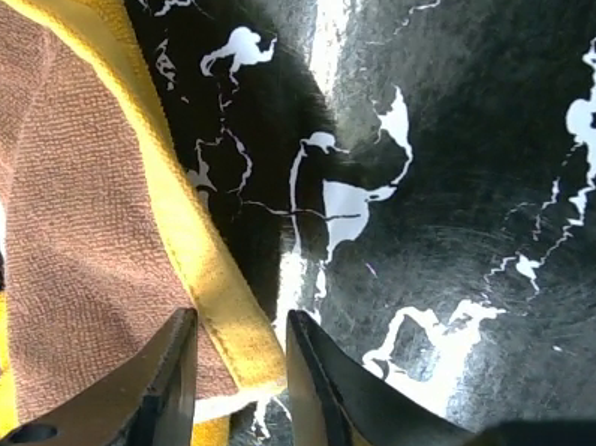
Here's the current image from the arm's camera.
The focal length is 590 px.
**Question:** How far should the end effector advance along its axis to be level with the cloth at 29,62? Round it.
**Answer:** Close to 6 cm.

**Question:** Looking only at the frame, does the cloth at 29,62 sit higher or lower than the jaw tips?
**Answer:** In the frame, the cloth at 29,62 appears higher than the jaw tips.

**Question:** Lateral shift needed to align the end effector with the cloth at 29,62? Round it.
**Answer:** Should be 6 cm to the left.

